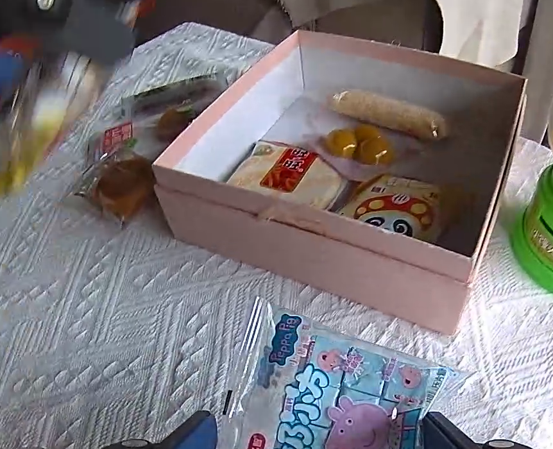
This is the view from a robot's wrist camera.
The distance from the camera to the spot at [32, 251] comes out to 14 inches.
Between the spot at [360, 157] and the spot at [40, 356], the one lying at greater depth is the spot at [360, 157].
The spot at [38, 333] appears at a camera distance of 12 inches.
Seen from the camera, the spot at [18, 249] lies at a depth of 14 inches.
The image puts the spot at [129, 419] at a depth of 10 inches.
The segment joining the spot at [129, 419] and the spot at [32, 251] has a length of 7 inches.
